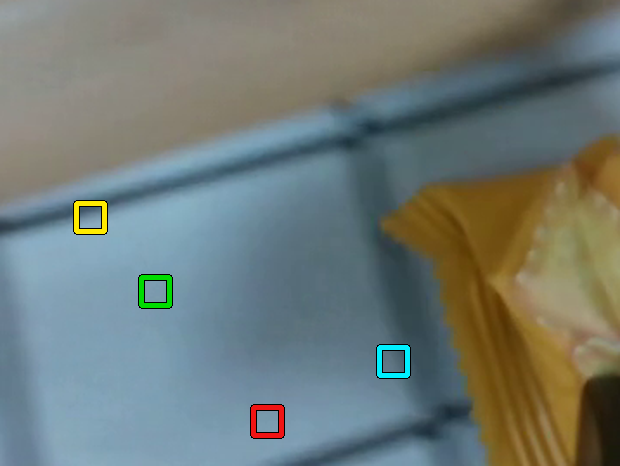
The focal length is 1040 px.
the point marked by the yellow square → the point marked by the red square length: 5.3 centimeters
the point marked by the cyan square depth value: 20.7 centimeters
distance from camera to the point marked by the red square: 20.5 centimeters
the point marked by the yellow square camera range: 21.1 centimeters
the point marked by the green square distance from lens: 20.9 centimeters
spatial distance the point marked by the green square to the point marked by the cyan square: 4.9 centimeters
